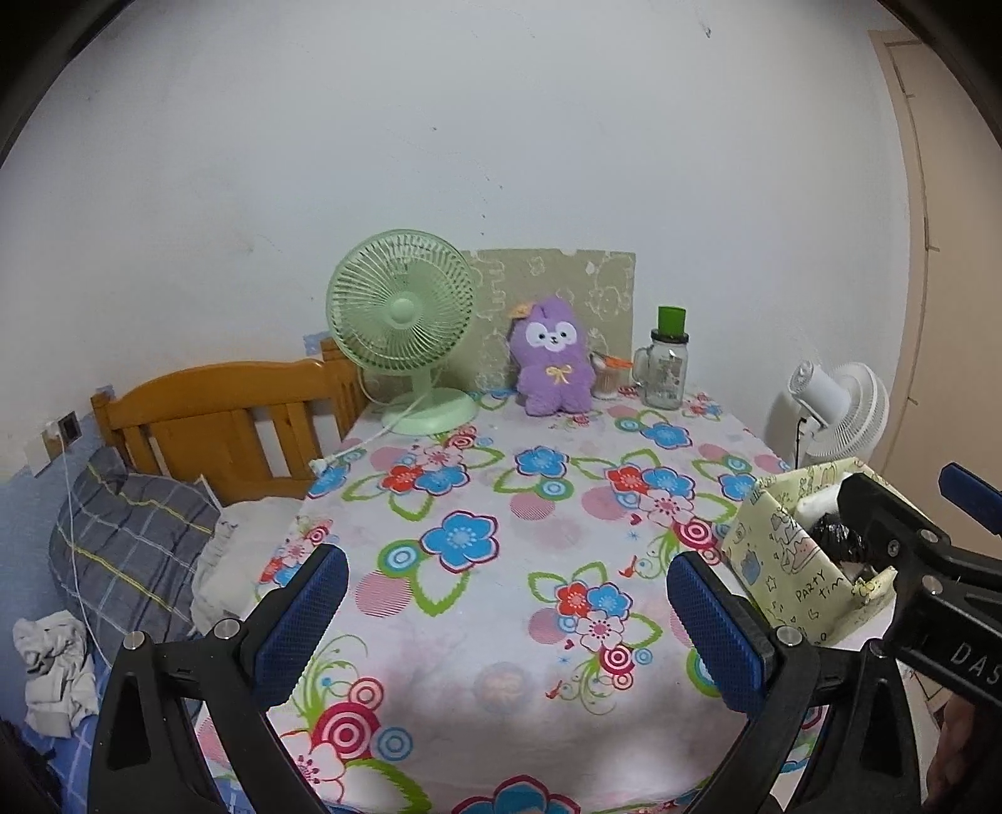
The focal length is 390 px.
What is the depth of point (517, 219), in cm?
64.1
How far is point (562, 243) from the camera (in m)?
0.67
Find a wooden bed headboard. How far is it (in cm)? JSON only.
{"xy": [196, 411], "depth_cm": 70.9}
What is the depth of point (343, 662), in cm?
25.8
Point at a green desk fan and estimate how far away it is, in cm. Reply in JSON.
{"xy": [401, 289], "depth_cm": 47.8}
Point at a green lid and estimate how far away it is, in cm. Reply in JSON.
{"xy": [669, 317], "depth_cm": 61.0}
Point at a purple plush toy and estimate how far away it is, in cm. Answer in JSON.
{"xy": [548, 343], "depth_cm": 65.3}
